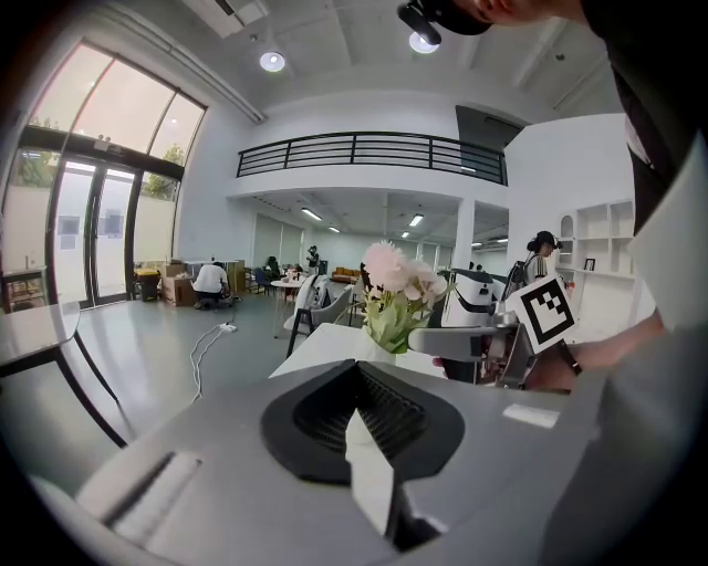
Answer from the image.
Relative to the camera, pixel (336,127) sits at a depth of 2.86 metres.
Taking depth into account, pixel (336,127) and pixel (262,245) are 4.09 metres apart.
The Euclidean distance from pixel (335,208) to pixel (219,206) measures 3.06 metres.
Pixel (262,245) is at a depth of 5.11 metres.
